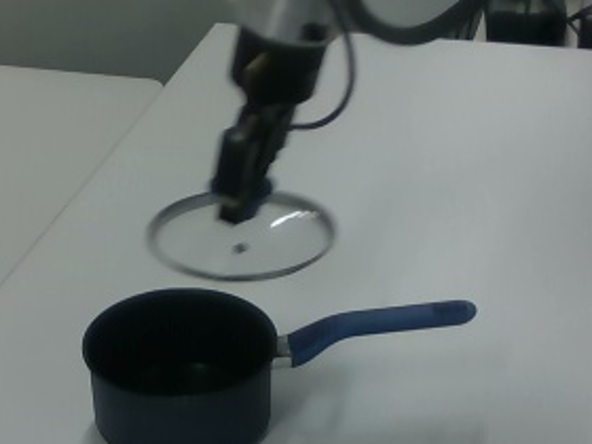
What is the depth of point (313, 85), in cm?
104.9
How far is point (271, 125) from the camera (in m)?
1.072
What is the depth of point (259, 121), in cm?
105.2
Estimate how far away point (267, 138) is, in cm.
107.6
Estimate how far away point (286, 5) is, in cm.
98.6
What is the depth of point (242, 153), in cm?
104.4
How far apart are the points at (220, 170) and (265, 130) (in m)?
0.049
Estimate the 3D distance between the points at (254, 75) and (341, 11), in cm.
8.4
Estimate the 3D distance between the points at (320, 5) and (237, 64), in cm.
9.0
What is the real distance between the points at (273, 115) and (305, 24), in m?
0.096
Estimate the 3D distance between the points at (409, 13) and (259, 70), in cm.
18.2
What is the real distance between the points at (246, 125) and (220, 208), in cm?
8.7
